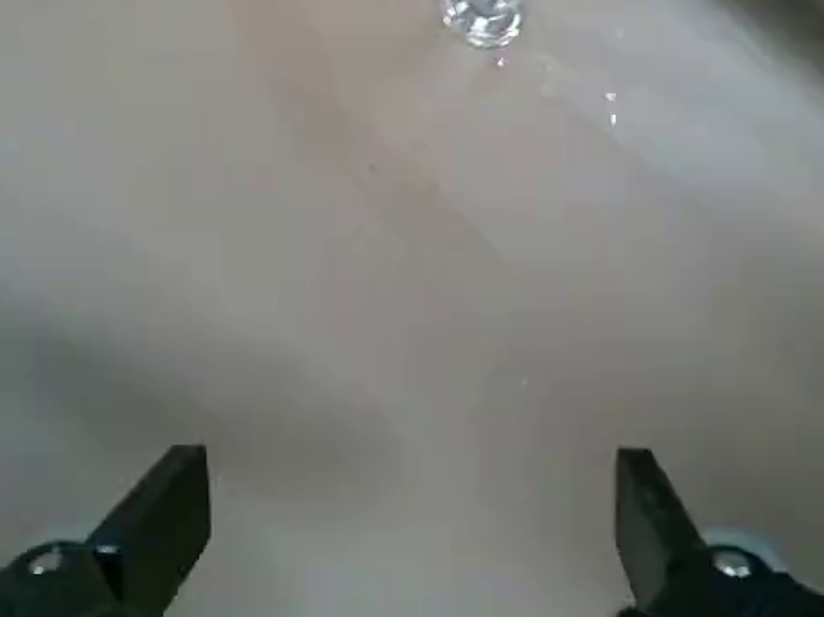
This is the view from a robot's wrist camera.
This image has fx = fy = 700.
how much the gripper must go left-right, up-down and front-back for touching the standing graduated cylinder at (482, 8)? Answer: The standing graduated cylinder at (482, 8) is 2 cm right, 16 cm up and 33 cm forward.
